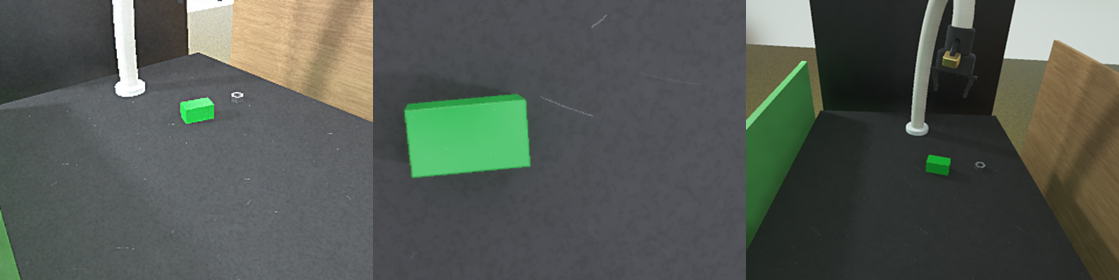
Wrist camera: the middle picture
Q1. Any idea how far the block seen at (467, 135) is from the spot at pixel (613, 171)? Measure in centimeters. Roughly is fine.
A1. around 12 cm

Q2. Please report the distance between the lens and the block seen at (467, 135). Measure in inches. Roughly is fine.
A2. around 13 in

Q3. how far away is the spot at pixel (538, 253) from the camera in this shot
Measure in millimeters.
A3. around 409 mm

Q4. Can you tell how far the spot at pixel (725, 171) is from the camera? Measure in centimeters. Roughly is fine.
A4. around 43 cm

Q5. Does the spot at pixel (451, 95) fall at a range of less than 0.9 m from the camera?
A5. yes

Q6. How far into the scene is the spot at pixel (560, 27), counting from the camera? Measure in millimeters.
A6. around 385 mm

